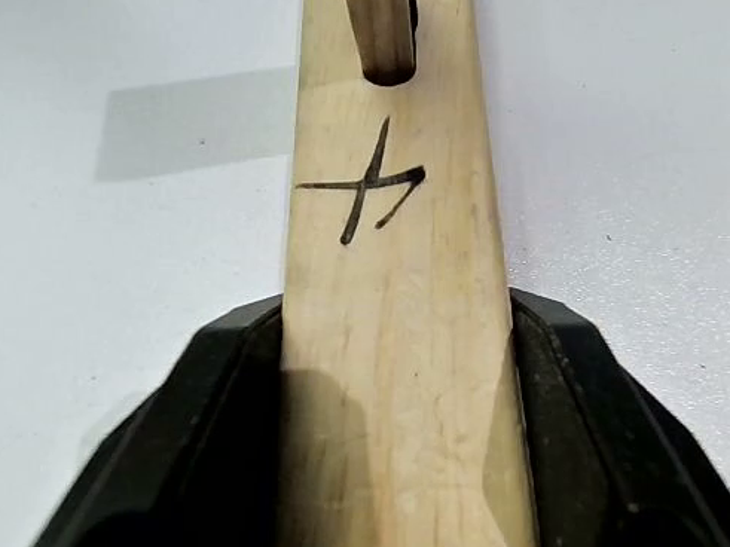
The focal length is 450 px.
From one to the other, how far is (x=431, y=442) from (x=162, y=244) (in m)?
0.087

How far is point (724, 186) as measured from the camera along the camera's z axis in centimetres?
10.5

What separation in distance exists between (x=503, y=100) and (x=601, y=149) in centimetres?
2.8

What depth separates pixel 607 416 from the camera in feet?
0.186

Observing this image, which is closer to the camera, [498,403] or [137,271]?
[498,403]

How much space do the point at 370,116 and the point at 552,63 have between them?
0.186 ft

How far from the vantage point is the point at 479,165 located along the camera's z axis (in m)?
0.094

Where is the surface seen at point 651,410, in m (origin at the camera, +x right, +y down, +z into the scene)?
(0.038, 0.018, 0.058)

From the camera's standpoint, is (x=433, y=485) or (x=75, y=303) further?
(x=75, y=303)

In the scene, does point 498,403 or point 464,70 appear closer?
point 498,403

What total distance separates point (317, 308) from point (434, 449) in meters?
0.033

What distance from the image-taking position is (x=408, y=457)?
74 millimetres

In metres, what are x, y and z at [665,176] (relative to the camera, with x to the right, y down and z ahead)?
(0.074, -0.024, 0.107)

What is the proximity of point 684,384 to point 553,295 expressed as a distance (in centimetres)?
3.2

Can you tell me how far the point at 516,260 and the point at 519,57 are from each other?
0.194ft

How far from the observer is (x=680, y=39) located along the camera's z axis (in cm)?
11.9

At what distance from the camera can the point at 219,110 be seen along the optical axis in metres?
0.132

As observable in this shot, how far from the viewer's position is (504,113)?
0.118 metres

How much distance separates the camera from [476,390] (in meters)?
0.077

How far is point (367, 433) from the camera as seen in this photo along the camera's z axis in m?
0.077

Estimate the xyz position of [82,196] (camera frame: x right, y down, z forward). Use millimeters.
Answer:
(-77, -21, 128)
